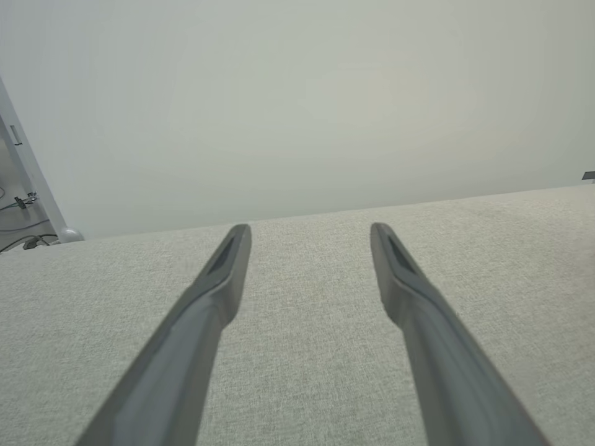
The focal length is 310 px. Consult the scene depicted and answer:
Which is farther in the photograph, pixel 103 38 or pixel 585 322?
pixel 103 38

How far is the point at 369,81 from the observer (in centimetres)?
51.6

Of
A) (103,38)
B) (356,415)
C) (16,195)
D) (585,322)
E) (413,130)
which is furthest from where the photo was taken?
(16,195)

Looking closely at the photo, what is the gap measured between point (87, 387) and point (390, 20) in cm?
58.7

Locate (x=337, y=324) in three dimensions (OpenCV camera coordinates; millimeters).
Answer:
(31, 78, 235)

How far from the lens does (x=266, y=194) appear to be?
2.024 feet

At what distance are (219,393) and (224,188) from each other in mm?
455

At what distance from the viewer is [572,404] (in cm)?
17.8

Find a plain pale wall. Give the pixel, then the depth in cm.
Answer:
(304, 104), 52.6 cm

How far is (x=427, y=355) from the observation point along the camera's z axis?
0.068 m

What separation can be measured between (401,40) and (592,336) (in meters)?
0.474

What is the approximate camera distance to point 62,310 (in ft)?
0.850

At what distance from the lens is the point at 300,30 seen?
0.464m

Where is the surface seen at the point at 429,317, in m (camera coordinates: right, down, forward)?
(0.032, 0.023, 0.073)

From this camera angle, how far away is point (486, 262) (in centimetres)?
29.3

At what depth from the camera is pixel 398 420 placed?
176 mm

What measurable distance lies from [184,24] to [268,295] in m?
0.432

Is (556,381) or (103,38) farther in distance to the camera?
(103,38)
